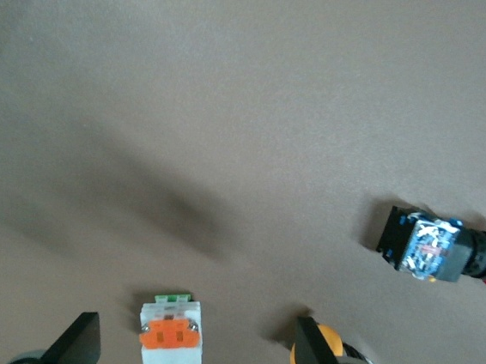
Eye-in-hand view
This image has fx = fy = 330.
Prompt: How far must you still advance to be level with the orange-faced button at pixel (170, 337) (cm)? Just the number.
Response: 3.1

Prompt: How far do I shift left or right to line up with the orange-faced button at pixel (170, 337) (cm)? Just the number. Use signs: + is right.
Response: -1.9

